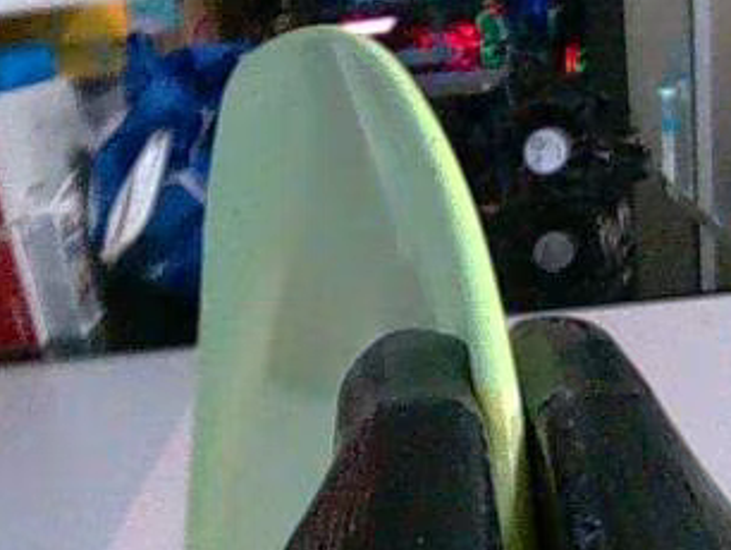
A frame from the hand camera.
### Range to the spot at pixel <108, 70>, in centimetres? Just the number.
94.9

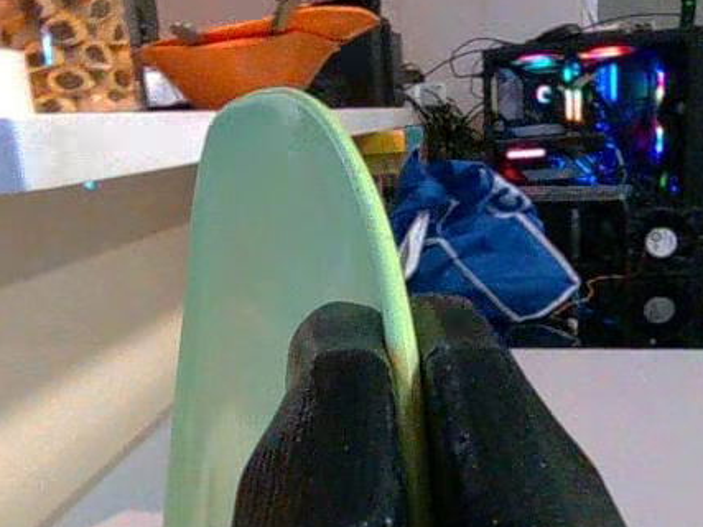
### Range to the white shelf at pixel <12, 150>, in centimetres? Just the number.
32.5

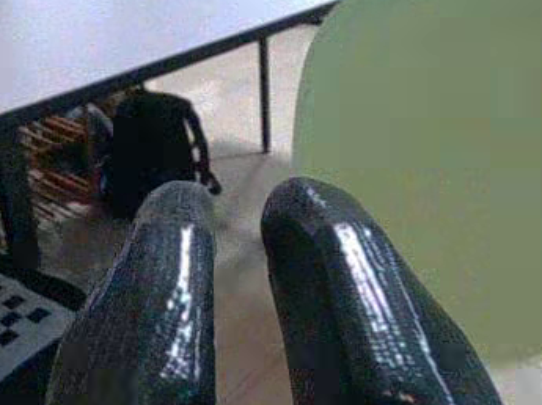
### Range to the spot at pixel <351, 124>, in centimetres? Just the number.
31.3

